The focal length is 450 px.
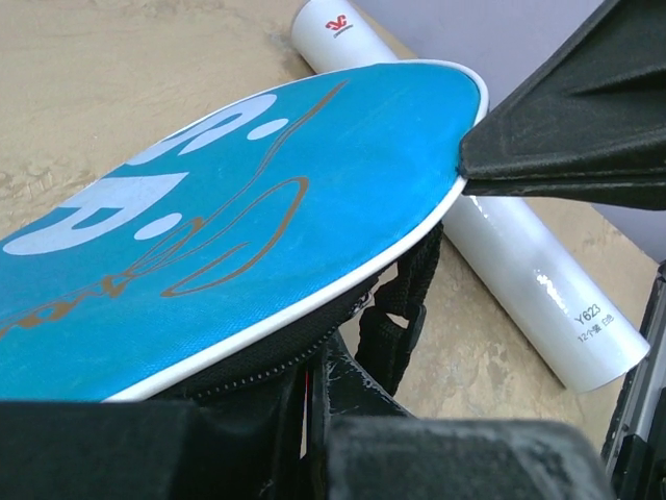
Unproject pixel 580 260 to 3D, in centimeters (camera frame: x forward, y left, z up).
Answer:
(43.3, -24.3, -1.1)

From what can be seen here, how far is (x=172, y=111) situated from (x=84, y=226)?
0.589 ft

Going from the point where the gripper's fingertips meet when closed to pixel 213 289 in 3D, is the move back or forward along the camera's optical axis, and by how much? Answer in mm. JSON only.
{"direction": "back", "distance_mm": 44}

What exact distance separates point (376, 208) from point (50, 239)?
0.16 meters

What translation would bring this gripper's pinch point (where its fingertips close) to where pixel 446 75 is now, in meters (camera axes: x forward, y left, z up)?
(0.023, -0.049, 0.093)

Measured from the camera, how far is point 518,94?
128mm

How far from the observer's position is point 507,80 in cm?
51.7

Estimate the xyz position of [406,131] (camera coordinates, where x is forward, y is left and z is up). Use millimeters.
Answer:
(144, -24, 38)

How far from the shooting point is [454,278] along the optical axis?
36.1 cm

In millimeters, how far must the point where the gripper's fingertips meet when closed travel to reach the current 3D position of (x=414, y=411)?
170

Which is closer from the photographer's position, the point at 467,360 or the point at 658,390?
the point at 467,360

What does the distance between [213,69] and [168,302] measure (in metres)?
0.34

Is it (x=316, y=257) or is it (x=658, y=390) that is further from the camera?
(x=658, y=390)

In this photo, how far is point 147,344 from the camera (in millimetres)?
89

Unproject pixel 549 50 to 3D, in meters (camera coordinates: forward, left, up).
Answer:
(0.475, -0.233, 0.214)

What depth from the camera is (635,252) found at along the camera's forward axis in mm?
476

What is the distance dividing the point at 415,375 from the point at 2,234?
0.27m

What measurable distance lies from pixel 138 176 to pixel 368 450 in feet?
0.74

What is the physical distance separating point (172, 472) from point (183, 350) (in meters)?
0.05

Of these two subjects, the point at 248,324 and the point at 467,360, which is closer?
the point at 248,324

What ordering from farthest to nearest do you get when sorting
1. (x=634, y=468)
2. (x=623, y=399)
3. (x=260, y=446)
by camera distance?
1. (x=623, y=399)
2. (x=634, y=468)
3. (x=260, y=446)

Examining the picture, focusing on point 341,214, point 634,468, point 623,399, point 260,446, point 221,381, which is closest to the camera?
point 260,446

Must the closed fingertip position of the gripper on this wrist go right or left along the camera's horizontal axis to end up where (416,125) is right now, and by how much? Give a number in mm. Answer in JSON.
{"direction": "right", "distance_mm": 32}

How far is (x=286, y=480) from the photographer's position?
7.6 centimetres

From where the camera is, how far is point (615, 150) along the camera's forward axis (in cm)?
11.3

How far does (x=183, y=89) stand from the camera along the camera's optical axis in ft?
1.21

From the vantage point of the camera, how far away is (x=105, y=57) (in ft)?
1.16
